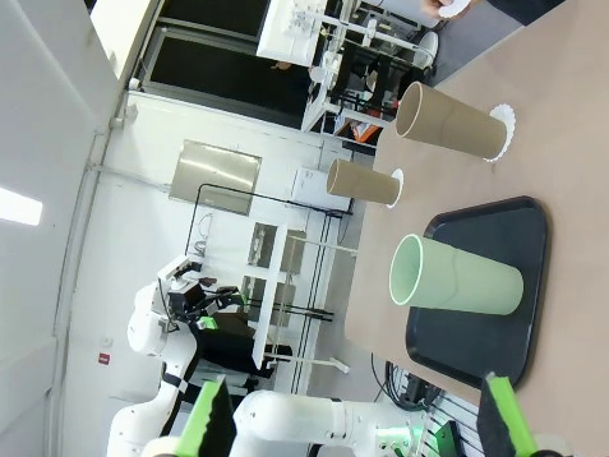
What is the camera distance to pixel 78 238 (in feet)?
12.903

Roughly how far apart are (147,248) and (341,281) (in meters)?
1.868

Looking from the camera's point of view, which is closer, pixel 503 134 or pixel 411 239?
pixel 411 239

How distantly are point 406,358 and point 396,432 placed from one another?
268 mm

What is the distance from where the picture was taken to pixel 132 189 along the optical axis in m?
4.274

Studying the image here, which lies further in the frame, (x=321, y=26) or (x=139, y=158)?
(x=139, y=158)

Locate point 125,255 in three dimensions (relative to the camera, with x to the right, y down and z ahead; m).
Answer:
(-1.714, 0.246, 4.183)

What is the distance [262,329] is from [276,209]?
4.297ft

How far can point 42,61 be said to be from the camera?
2547mm

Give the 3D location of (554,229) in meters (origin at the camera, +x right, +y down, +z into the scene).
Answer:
(0.309, -0.002, 0.512)

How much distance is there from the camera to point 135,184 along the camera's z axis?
428.7 cm

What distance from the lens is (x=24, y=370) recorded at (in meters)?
3.008

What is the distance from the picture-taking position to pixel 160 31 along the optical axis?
15.096 ft

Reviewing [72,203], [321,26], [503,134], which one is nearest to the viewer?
[503,134]

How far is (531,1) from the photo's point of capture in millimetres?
727

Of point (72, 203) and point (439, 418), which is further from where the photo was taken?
point (72, 203)

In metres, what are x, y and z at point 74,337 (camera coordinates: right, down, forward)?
(-2.228, 1.017, 3.974)

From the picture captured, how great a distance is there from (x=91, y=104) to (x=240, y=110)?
157.7 cm

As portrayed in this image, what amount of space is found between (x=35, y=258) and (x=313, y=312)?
8.107 ft

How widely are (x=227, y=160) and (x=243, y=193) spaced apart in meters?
0.372

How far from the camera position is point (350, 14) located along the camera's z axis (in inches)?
131.95

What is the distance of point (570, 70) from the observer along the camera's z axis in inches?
20.57

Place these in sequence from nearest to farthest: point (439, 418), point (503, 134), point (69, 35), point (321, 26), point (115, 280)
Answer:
1. point (503, 134)
2. point (439, 418)
3. point (69, 35)
4. point (321, 26)
5. point (115, 280)
